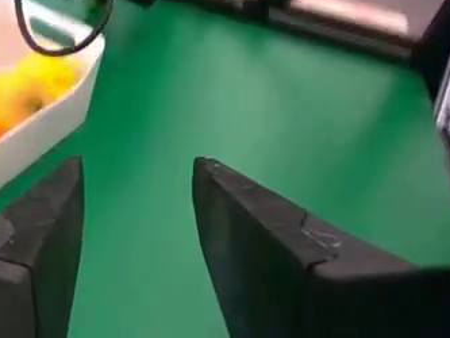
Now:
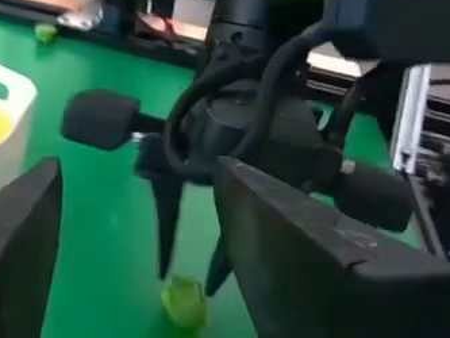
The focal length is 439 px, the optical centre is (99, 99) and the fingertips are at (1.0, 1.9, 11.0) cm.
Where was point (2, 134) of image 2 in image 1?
[73, 84]
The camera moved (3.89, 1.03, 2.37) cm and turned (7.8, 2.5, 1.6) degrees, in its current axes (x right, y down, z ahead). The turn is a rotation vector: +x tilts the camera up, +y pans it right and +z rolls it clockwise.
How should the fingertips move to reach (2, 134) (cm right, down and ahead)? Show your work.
In image 1: (73, 84)
Lens distortion: small
Corrected for the turn = (73, 84) rotated by (-7.8, -2.5, -1.6) degrees = (54, 145)
Disparity in x = 54 - 2 = 52 px
Pixels from centre = 54 - 99 = -45 px
Depth = (focal length · move right - pixels from centre · move ahead) / disparity = (439 · 3.89 - (-45) · 2.37) / 52 = (1707.71 - (-106.65)) / 52 = 1814.36 / 52 = 34.9 cm
Right of the camera = (x - centre x) · depth / focal length = (2 - 99) · 34.9 / 439 = -7.7 cm
Down from the camera = (y - centre y) · depth / focal length = (134 - 99) · 34.9 / 439 = 2.8 cm
Offset = (right, down, depth) - fingertips = (-7.7, 2.8, 34.9) - (1.0, 1.9, 11.0) = (-8.7, 0.9, 23.9) cm
Between the fingers? no
